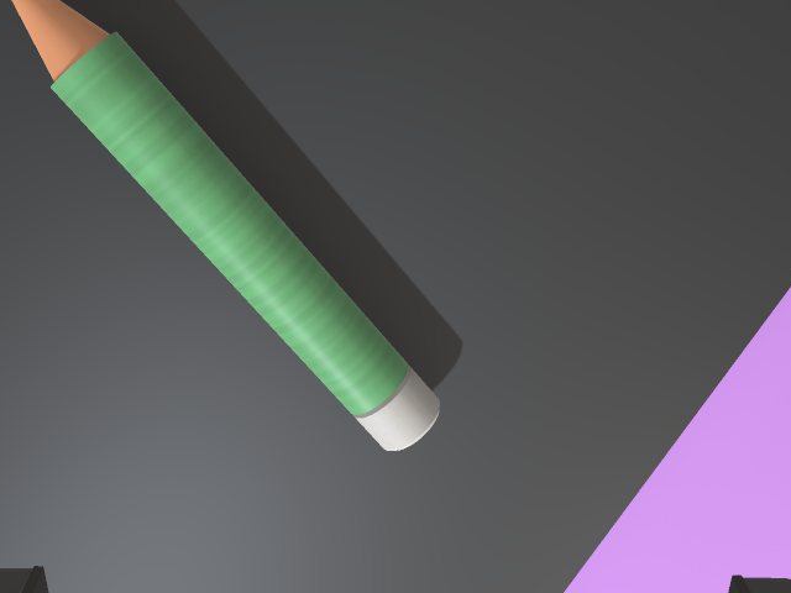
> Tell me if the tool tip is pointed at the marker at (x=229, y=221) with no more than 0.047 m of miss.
Yes.
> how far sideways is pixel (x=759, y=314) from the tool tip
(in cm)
7.8 cm right to line up with pixel (x=759, y=314).
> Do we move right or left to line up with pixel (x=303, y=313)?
Left.
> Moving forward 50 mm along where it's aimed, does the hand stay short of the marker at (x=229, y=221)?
Yes.
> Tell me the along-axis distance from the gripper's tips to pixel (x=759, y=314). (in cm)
Approx. 10.0 cm.
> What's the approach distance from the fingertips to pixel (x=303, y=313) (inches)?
That'd be 3.5 in.
